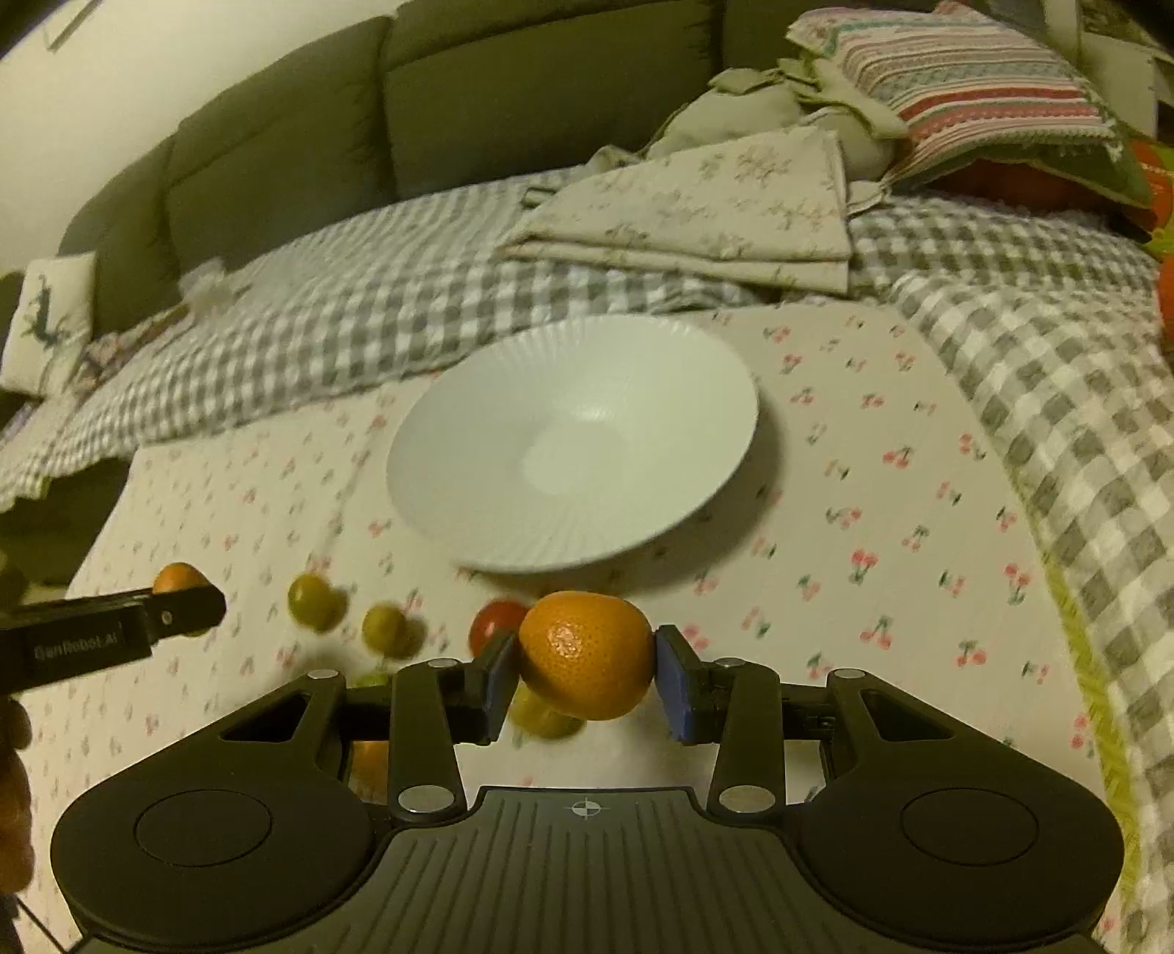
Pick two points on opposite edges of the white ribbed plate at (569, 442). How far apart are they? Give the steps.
Real span: about 20.4 cm
Opposite edges: (396, 507), (749, 375)
Span in the image = sqrt((749 - 396)^2 + (507 - 375)^2) = 377 px
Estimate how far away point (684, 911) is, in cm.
4.0
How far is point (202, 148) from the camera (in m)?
0.762
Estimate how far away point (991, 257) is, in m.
0.344
